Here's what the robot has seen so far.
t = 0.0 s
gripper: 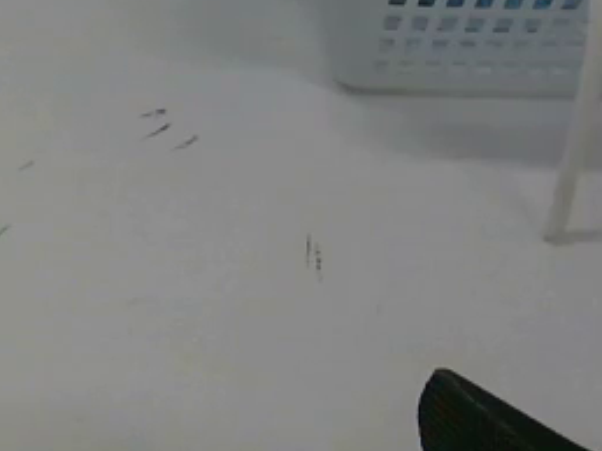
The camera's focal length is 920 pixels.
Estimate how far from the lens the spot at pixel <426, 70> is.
38.0 cm.
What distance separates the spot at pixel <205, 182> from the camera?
35.3 cm.
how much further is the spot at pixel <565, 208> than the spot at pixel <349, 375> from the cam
4.6 cm.
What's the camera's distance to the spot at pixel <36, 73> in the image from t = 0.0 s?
38.8 cm.
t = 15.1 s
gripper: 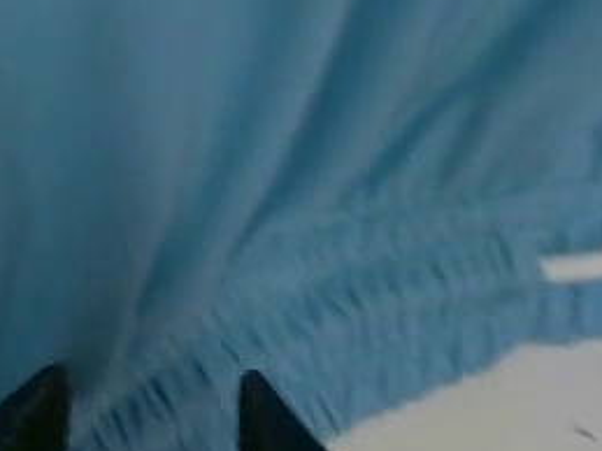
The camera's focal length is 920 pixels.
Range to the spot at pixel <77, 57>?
16.5 cm.
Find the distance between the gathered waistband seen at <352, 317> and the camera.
19.6 cm.
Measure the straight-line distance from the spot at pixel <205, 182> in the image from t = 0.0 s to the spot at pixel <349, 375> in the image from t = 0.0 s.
9.8 cm.
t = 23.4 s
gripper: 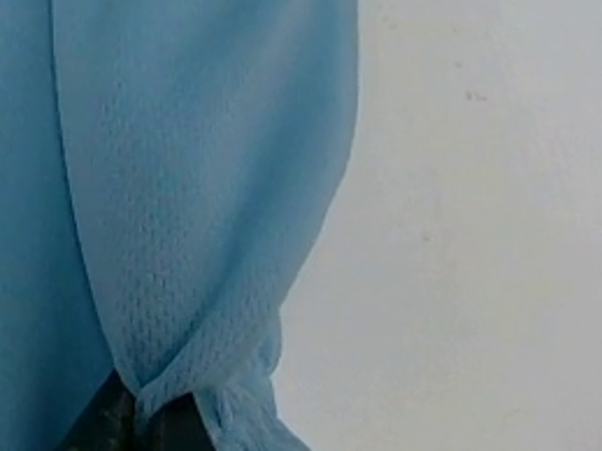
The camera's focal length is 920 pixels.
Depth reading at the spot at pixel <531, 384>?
30.2 cm.
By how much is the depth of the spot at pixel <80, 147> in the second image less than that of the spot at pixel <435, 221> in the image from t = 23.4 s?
10.4 cm.
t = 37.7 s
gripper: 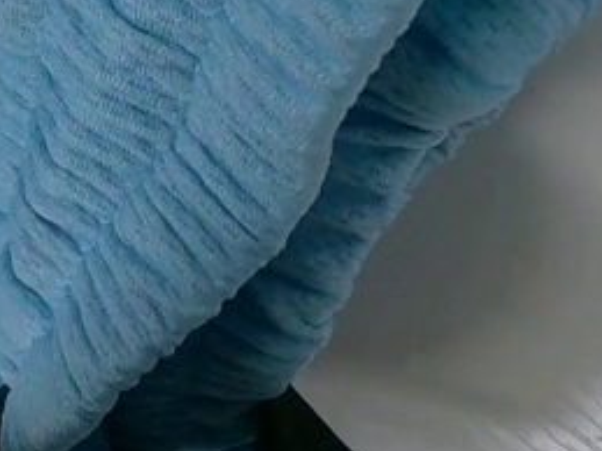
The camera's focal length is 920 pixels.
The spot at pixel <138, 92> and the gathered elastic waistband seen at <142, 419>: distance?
4.6 cm.
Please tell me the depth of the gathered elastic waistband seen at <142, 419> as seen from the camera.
12.4 cm.
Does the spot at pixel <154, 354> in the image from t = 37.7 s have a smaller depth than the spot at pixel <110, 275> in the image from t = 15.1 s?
Yes.
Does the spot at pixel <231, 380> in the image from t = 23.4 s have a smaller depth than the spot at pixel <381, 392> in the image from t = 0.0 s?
Yes.
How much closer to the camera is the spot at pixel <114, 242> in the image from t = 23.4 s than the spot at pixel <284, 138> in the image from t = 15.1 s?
2.8 cm.
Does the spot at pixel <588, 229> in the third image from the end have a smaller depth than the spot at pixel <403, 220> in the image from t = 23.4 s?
Yes.
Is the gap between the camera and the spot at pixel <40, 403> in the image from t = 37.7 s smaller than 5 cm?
No.
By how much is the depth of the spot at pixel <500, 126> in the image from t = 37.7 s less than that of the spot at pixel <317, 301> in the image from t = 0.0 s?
19.1 cm.
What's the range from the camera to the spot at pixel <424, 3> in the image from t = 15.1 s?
18.7 cm.
